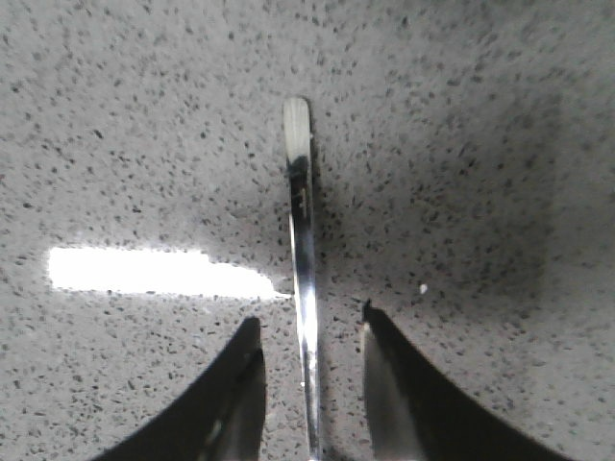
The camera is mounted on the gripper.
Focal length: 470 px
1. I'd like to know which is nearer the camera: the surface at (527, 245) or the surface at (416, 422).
surface at (416, 422)
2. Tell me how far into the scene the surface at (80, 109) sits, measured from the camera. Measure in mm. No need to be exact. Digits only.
170
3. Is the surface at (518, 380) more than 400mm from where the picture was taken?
No
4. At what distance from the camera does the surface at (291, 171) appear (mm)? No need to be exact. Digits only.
167
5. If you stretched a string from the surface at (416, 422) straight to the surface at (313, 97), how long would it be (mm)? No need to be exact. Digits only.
121
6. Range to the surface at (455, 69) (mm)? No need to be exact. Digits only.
162
